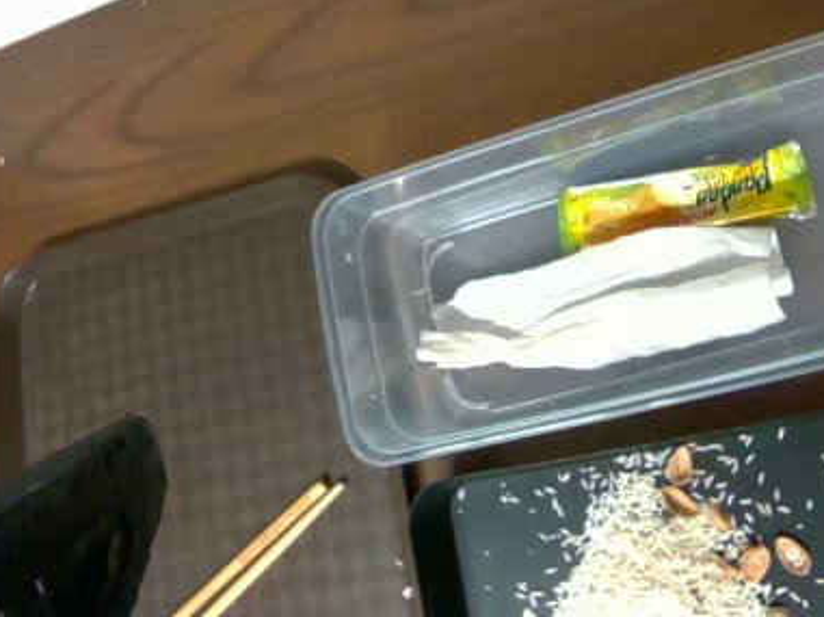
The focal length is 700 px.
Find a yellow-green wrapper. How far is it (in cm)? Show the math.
Location: (758, 187)
Opposite edges: (560, 214), (808, 178)
Size in pixels = √((808 - 560)² + (214 - 178)²) = 251 px
Real size ≈ 12.9 cm
Depth = focal length × real size / size in pixels = 700 × 12.9 / 251 = 36.0 cm
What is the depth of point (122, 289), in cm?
49.1
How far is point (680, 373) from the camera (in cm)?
36.9
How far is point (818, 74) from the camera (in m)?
0.339
